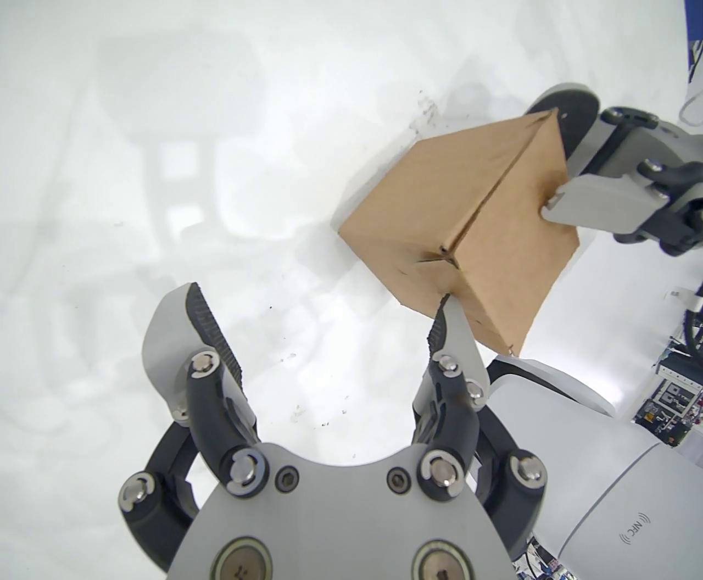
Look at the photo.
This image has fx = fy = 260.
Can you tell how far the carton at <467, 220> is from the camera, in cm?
Roughly 10.0 centimetres.

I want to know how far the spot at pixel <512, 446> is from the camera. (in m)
The depth is 0.078 metres.

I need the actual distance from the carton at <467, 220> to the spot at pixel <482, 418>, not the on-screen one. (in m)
I get 0.071 metres.

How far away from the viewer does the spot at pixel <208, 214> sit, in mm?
It's 138 millimetres away.

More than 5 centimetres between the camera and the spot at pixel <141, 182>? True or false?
true

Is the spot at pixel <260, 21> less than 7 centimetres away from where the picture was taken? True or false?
false

